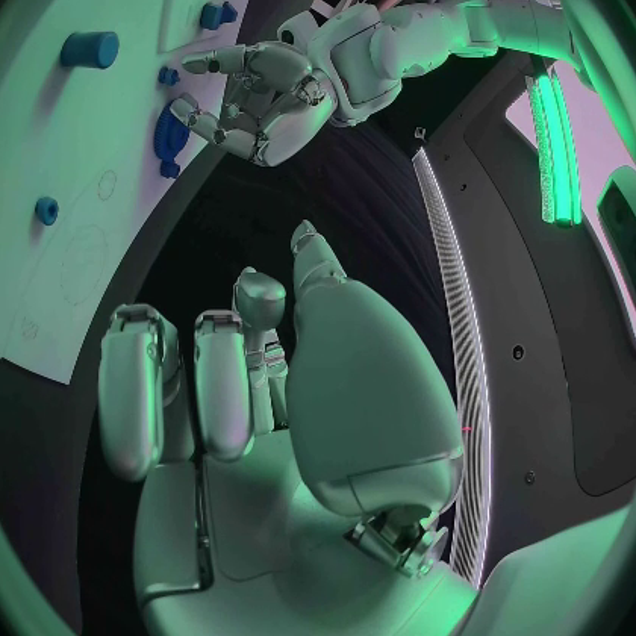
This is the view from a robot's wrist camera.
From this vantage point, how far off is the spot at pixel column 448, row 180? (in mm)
1878

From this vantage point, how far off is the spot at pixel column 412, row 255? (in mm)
1476

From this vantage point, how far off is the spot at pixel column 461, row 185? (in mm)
1726

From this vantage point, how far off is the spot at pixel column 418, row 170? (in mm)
2335

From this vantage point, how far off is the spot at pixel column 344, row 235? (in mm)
964

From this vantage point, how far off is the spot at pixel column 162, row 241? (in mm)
279

